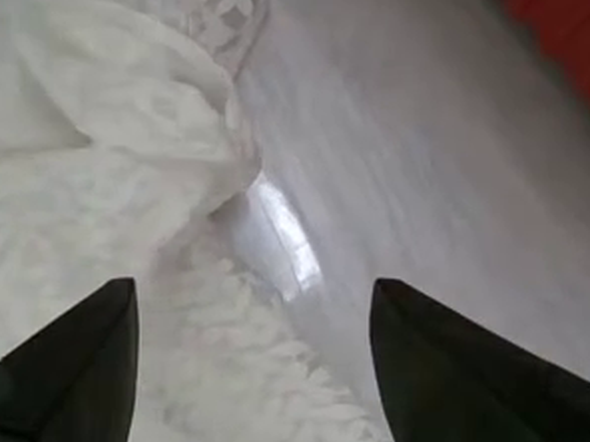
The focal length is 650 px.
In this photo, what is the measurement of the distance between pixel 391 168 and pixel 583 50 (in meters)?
0.124

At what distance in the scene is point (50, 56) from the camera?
0.412 m

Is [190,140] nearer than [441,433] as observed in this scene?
No

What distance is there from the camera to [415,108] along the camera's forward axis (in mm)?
437

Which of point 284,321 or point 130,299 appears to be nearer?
point 130,299

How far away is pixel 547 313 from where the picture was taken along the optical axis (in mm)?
419

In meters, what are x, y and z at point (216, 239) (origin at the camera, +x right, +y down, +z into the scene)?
(-0.050, 0.012, 0.402)

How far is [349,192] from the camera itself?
0.420 metres

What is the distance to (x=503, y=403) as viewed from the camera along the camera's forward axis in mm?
72

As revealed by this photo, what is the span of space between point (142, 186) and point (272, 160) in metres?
0.085

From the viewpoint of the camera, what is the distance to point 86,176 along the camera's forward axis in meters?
0.397

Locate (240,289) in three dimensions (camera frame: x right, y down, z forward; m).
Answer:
(-0.035, 0.042, 0.396)

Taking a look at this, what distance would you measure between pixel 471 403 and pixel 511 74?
0.407 metres

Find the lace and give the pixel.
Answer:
[32, 138]

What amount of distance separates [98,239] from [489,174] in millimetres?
250

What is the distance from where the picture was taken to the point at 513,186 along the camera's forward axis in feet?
1.422

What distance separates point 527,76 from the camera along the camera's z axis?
0.450 metres
